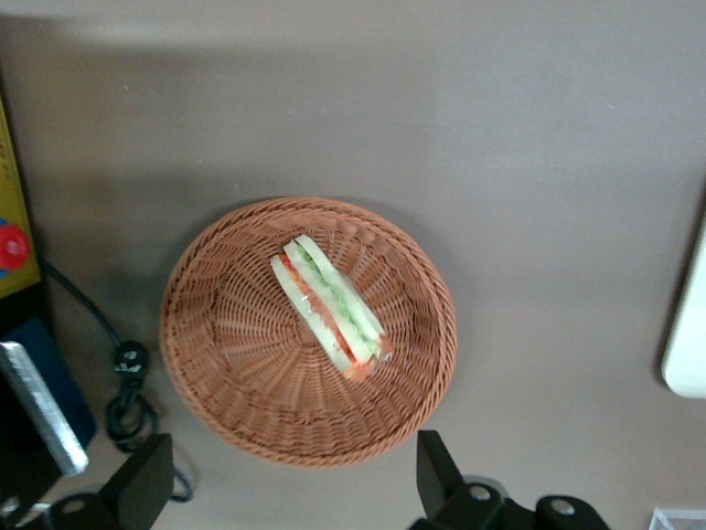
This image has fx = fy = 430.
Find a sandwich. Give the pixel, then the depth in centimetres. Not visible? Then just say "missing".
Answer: column 330, row 308, 37 cm
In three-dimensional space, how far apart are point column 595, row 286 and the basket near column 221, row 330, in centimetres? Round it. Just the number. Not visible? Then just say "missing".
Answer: 40
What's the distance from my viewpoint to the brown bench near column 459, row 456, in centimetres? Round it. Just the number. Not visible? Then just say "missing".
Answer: missing
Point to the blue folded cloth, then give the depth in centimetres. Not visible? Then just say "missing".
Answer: missing
